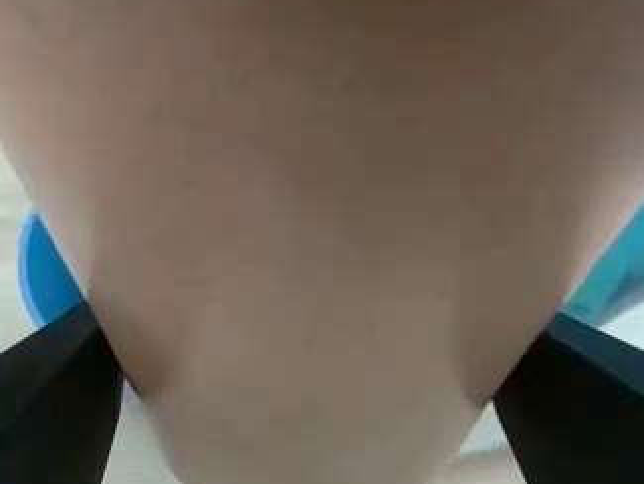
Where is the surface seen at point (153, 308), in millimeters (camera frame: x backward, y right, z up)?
(-67, -18, -7)

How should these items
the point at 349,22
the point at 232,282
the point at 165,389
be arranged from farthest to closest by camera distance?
1. the point at 165,389
2. the point at 232,282
3. the point at 349,22

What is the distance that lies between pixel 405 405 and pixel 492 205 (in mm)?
35

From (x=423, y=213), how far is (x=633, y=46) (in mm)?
18

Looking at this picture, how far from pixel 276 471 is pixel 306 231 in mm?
53

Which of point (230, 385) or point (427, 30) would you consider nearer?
point (427, 30)

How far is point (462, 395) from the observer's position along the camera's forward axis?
0.277 ft

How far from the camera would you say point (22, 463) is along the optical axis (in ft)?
0.209

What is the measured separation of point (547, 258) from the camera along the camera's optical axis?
6.2 cm

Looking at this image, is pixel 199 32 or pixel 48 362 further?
pixel 48 362

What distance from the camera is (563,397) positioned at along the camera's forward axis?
0.087m

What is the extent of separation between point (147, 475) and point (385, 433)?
189mm

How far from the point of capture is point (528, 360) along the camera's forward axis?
0.309 ft

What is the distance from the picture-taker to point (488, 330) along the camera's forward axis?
7.1cm

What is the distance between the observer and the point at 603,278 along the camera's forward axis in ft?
0.578

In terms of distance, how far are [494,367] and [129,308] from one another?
0.145 feet

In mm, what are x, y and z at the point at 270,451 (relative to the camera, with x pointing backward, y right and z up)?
(-88, -7, -28)

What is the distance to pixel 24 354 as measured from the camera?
0.076 metres

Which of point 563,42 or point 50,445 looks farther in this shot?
point 50,445

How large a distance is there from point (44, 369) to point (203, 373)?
0.061 ft

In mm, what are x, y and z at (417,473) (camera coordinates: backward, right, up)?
(-104, 14, -36)

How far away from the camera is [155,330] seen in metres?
0.071

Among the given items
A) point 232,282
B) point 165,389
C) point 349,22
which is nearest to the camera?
point 349,22
